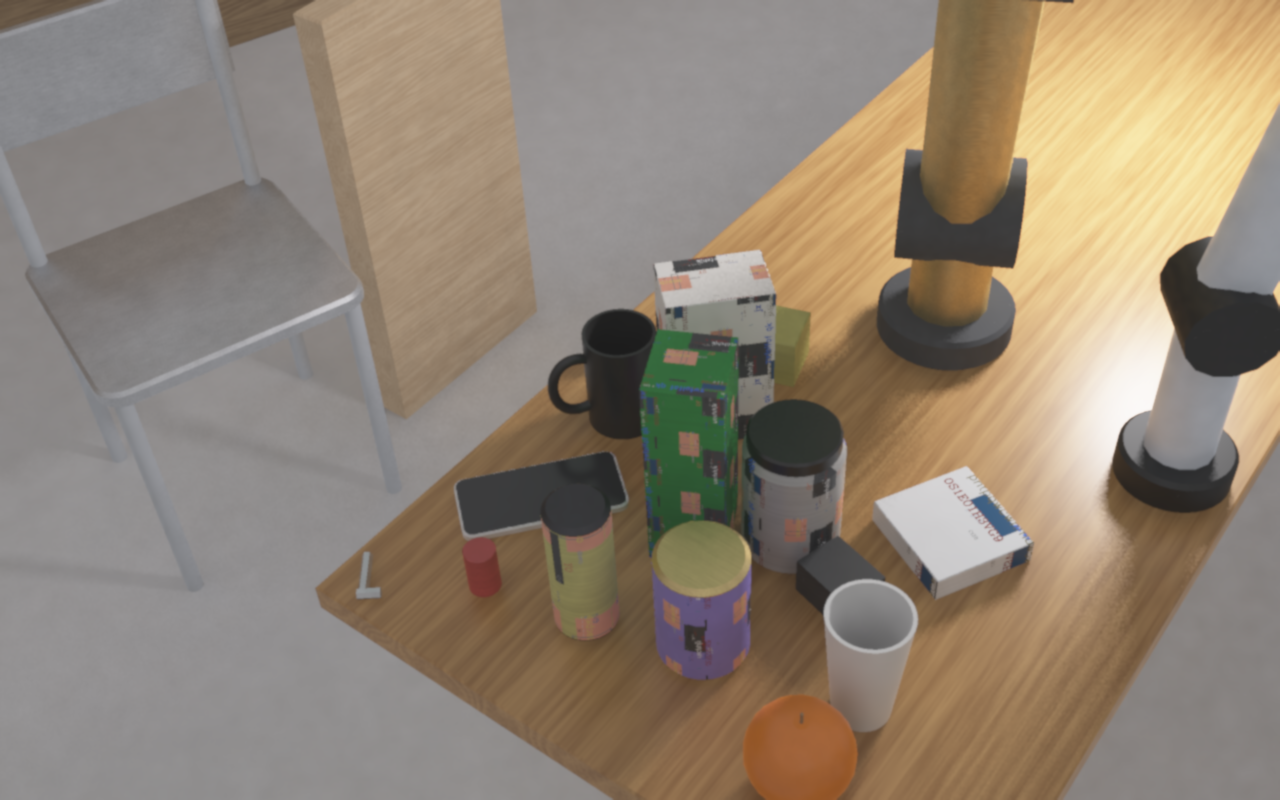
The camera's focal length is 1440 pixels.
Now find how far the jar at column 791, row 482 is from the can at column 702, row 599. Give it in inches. I'd say 5.0 inches.
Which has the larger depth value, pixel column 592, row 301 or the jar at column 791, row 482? Pixel column 592, row 301, I'd say.
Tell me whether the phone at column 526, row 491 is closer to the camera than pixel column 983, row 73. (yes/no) no
